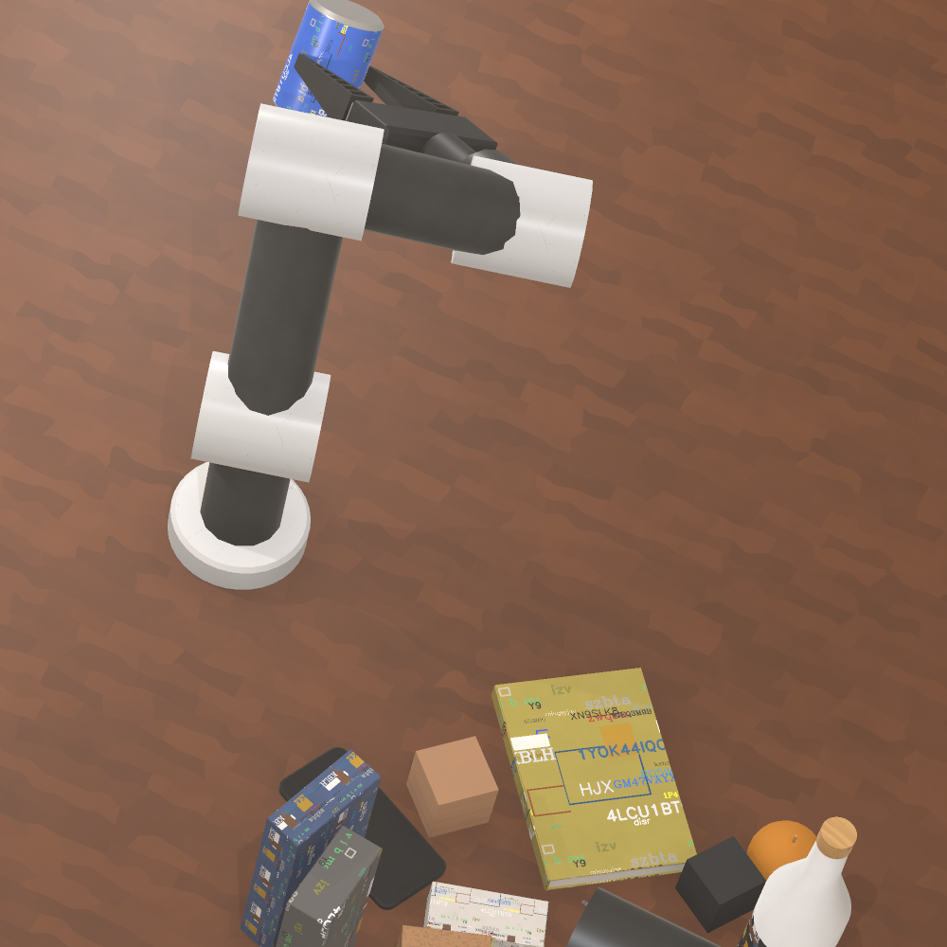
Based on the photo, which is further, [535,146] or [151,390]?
[535,146]

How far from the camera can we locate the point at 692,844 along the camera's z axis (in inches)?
144.89

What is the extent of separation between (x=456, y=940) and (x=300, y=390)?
499 mm

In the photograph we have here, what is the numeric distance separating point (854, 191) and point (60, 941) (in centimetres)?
118.9

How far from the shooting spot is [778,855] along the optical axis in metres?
3.639

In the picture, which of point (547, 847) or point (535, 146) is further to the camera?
point (535, 146)

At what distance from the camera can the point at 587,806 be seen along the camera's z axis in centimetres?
368.5

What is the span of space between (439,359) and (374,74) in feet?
0.936

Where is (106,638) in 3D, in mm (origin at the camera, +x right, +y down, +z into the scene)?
(-330, 149, 3726)

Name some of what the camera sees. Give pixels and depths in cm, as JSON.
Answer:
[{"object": "box", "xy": [487, 915], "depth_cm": 358.8}, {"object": "cube", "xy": [452, 786], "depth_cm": 362.8}]

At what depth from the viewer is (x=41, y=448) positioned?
383.3 centimetres

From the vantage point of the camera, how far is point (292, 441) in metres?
3.621

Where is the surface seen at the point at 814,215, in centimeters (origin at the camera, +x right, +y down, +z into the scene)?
(34.2, -25.9, 414.8)

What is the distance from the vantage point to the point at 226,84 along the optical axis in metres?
4.121

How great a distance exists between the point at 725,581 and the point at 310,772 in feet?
1.513

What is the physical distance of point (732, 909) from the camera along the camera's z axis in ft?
11.941

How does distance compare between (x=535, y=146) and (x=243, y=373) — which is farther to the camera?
(x=535, y=146)

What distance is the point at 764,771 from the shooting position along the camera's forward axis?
3.759 m
